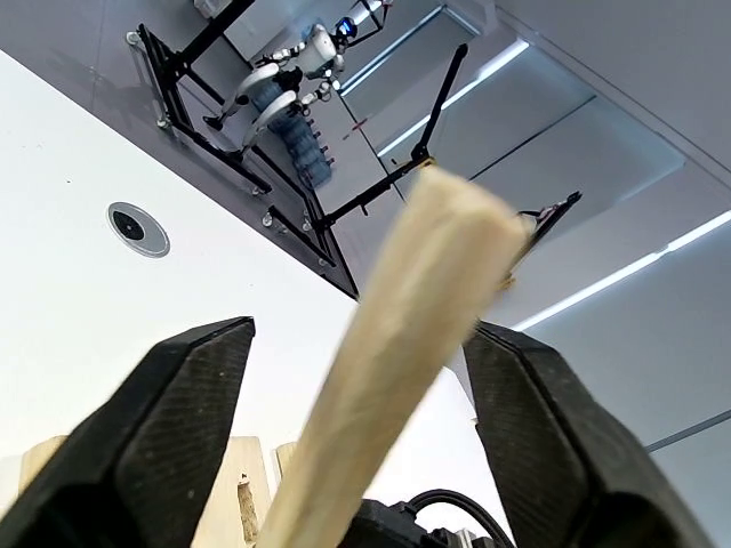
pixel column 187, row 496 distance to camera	6.4cm.
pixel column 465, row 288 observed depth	7.1cm.
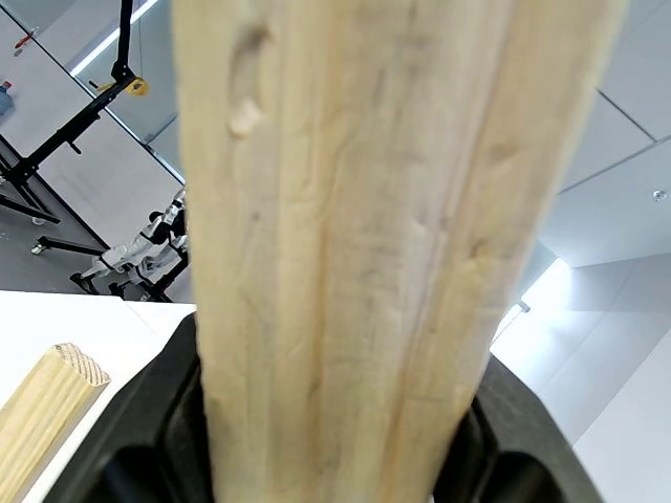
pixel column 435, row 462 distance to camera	6.1cm.
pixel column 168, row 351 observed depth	6.5cm.
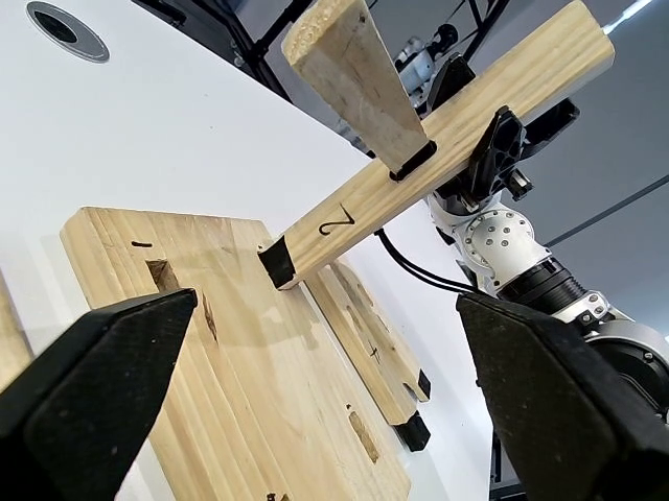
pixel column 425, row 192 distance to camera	20.2cm.
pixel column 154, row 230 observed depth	18.1cm.
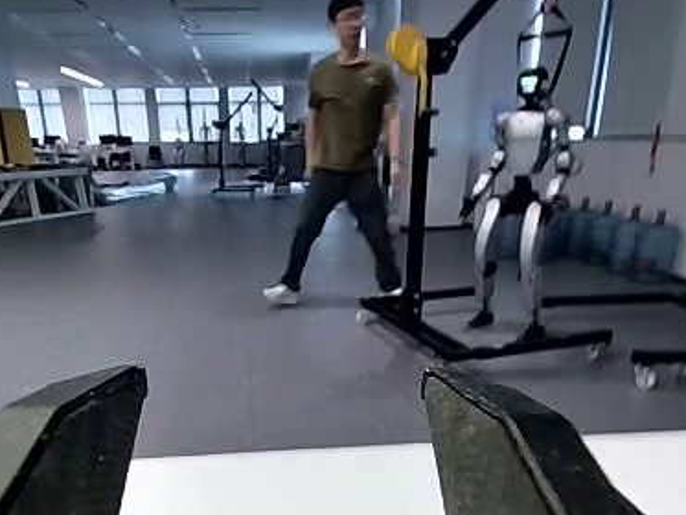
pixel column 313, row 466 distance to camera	46.8cm.
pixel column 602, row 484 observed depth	6.1cm.
